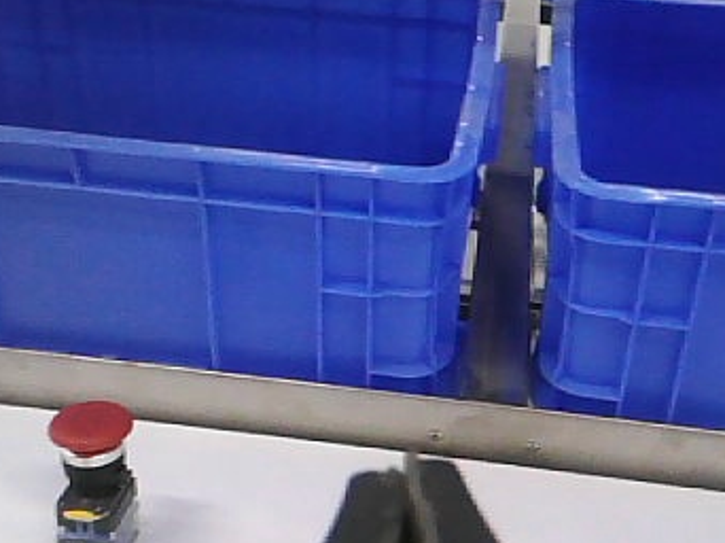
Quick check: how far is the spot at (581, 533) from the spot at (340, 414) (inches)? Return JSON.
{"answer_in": 6.1}
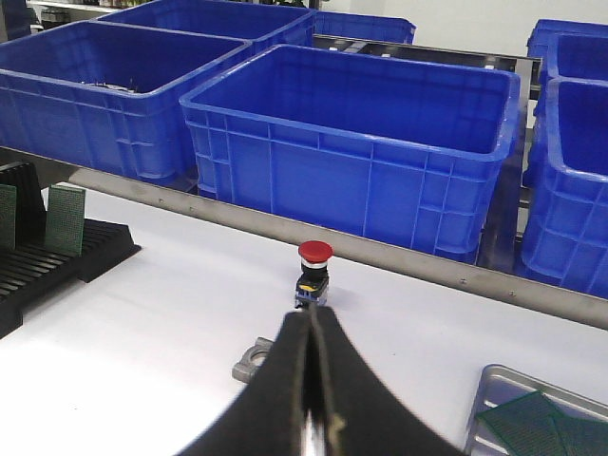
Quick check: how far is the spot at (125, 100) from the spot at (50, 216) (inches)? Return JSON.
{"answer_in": 7.9}
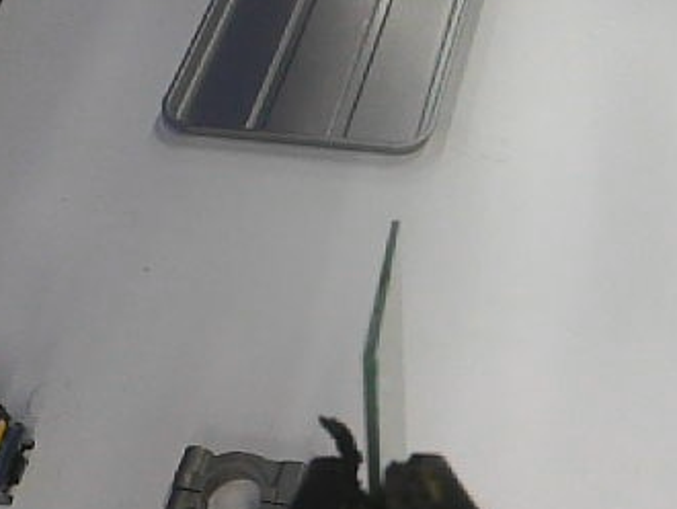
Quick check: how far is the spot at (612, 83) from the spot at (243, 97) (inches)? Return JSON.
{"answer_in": 7.5}
